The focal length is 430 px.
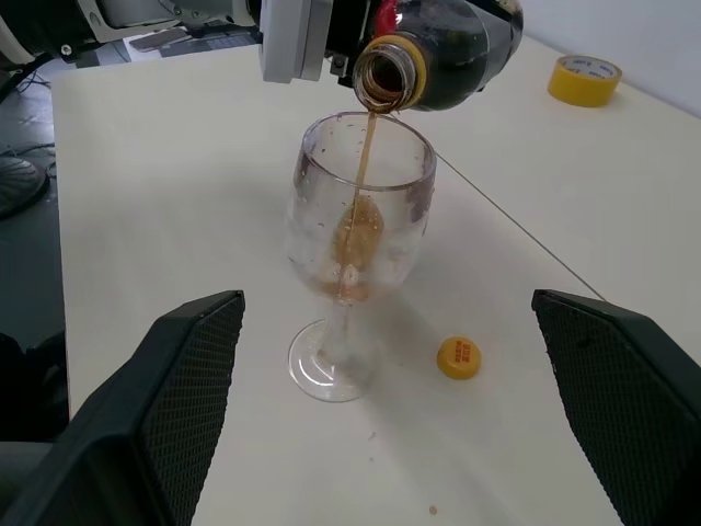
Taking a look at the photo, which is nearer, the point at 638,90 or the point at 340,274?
the point at 340,274

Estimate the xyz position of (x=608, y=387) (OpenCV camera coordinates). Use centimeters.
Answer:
(4.6, 2.2, 7.5)

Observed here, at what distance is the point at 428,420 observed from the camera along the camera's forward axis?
0.273 m

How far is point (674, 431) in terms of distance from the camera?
0.198 ft

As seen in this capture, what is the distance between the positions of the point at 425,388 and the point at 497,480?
0.224ft

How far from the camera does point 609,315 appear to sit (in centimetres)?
7.6

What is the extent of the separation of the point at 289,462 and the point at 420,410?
0.289 feet

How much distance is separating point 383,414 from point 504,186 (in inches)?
11.47

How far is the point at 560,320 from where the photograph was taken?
91 millimetres

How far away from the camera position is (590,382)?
8.0cm

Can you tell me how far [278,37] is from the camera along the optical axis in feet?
0.594

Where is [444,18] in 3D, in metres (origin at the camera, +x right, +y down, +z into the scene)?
(0.041, -0.103, 0.180)

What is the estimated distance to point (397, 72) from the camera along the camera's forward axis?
178mm

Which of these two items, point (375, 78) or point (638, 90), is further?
point (638, 90)

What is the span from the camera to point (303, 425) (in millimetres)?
267

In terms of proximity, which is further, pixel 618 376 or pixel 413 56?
pixel 413 56

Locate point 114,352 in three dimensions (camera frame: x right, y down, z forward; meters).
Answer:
(-0.162, 0.063, 0.299)

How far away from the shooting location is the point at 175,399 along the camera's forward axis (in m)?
0.065

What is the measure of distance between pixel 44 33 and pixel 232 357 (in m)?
0.283

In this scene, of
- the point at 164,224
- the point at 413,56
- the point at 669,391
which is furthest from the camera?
the point at 164,224

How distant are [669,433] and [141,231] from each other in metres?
0.400

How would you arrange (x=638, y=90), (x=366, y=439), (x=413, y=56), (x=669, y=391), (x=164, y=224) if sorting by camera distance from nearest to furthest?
(x=669, y=391) < (x=413, y=56) < (x=366, y=439) < (x=164, y=224) < (x=638, y=90)

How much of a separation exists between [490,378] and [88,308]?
301 mm
